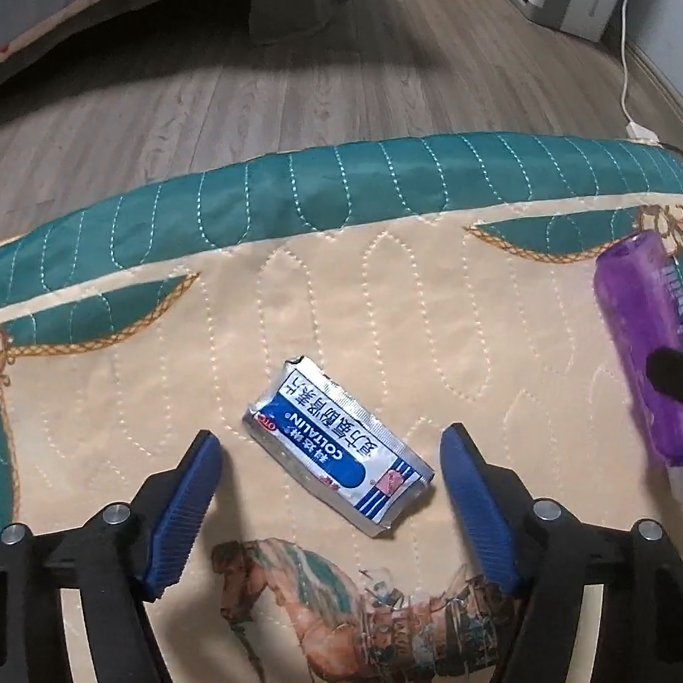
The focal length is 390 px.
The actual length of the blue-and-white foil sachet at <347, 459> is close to 5.5 centimeters.
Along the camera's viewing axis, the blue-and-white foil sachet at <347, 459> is 10.9 centimeters out.
